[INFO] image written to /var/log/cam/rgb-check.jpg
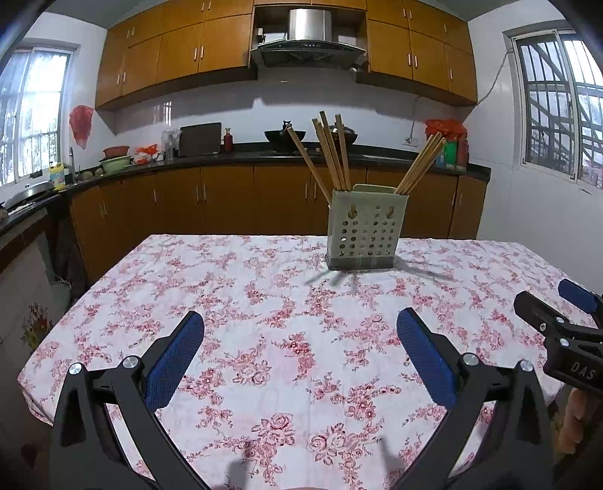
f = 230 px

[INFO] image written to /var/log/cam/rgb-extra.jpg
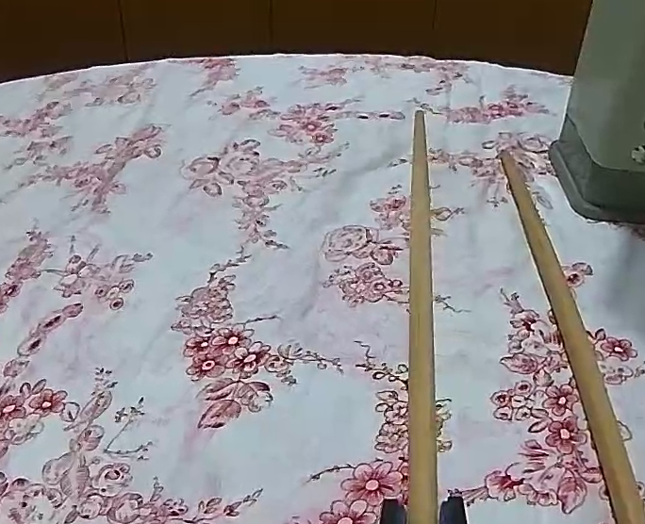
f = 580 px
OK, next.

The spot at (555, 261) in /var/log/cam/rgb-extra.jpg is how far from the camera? Depth: 0.6 feet.
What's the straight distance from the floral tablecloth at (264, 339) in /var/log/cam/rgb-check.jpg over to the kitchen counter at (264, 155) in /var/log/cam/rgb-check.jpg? About 4.9 feet apart.
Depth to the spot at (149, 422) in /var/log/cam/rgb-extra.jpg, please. The camera is 0.5 feet from the spot at (149, 422) in /var/log/cam/rgb-extra.jpg.
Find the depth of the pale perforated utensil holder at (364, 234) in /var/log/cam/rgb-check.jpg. Looks like 1.3 feet.
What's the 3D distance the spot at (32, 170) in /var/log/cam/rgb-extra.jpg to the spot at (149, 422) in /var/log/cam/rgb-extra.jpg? Approximately 0.5 feet.
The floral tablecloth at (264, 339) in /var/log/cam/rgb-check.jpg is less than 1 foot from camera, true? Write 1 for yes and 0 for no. 1
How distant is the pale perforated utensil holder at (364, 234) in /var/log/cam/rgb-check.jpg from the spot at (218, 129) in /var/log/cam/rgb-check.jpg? Somewhere around 6.3 feet.
